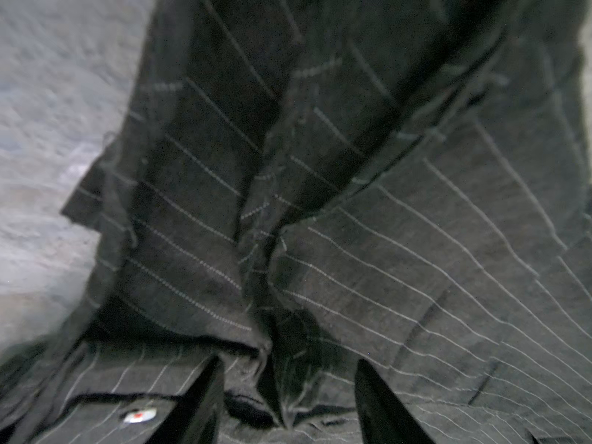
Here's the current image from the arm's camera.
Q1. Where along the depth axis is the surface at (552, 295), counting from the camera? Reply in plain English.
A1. Its depth is about 13.0 centimetres.

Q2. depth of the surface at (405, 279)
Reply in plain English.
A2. Maybe 10.0 centimetres.

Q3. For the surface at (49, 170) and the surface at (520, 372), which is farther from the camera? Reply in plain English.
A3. Probably the surface at (520, 372).

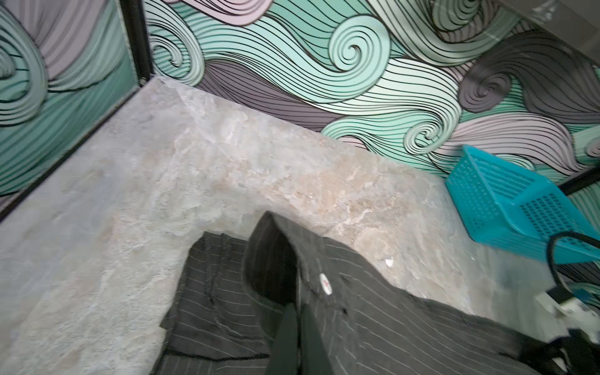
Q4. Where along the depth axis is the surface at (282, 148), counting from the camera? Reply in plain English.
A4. Its depth is about 48.5 centimetres.

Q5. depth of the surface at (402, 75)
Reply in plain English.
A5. Maybe 48.2 centimetres.

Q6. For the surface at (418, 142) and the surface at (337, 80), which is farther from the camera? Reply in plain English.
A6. Probably the surface at (418, 142).

